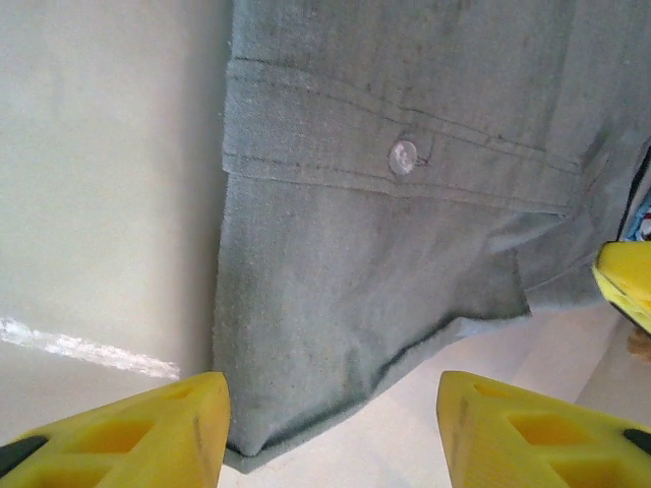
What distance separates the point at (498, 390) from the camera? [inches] 3.1in
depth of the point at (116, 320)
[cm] 11.4cm
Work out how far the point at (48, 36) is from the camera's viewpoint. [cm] 8.3cm
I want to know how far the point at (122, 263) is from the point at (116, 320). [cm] 1.8cm
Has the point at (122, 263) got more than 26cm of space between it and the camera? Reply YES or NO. NO
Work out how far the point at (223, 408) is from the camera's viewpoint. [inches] 3.6in
